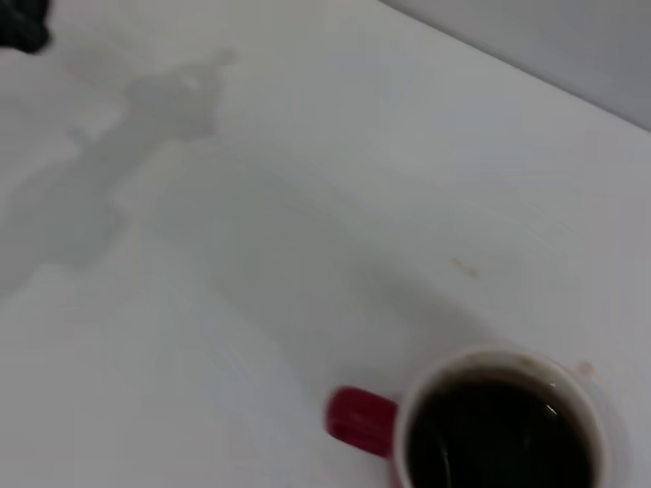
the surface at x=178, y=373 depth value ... 35.4 cm
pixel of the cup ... x=497, y=427
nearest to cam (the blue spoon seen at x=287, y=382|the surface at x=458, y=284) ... no blue spoon in view
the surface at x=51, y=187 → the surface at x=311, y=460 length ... 27.0 cm
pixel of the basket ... not in view
